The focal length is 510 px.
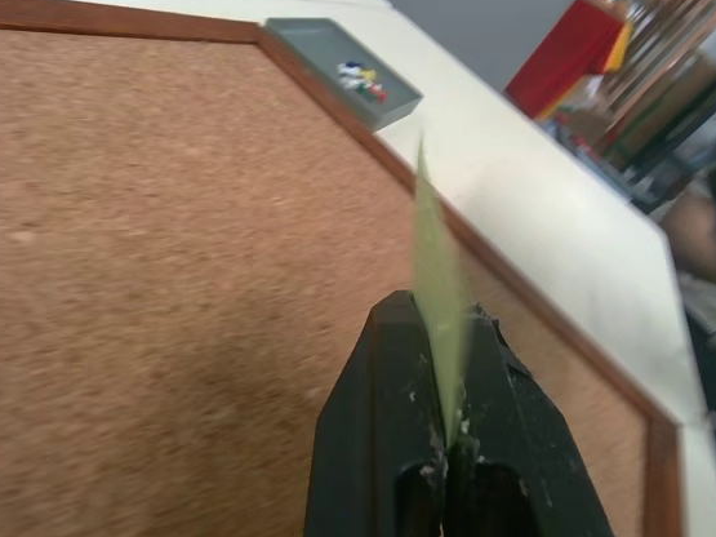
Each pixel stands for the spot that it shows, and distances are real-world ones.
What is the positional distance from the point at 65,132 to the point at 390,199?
0.437 feet

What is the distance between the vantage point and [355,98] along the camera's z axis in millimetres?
295

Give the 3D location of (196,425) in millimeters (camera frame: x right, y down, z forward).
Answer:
(-37, 36, 117)

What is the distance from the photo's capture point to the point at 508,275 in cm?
25.2

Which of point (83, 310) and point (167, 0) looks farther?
point (167, 0)

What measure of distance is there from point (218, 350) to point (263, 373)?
0.013 m

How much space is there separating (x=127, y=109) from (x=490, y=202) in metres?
0.228

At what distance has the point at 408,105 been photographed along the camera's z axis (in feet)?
1.146

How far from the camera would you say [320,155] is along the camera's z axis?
0.231 metres

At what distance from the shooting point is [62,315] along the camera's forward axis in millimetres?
118

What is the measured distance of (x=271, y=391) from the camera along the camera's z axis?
13.4cm

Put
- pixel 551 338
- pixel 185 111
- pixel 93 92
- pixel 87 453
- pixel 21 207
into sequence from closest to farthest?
pixel 87 453 → pixel 21 207 → pixel 93 92 → pixel 185 111 → pixel 551 338

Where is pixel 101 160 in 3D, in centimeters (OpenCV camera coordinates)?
(-7.9, -3.3, 15.8)

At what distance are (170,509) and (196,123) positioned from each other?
5.63 inches

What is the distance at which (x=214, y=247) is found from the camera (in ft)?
0.520

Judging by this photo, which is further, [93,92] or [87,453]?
[93,92]

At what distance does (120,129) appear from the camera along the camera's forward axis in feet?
0.567

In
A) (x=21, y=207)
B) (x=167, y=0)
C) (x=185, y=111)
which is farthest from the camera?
(x=167, y=0)

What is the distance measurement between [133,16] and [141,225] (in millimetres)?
122

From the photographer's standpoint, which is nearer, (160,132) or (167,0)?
(160,132)

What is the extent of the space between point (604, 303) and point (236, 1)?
0.315 m

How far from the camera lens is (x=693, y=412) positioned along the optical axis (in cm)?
27.9

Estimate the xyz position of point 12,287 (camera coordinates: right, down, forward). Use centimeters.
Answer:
(-7.8, 0.4, 11.7)
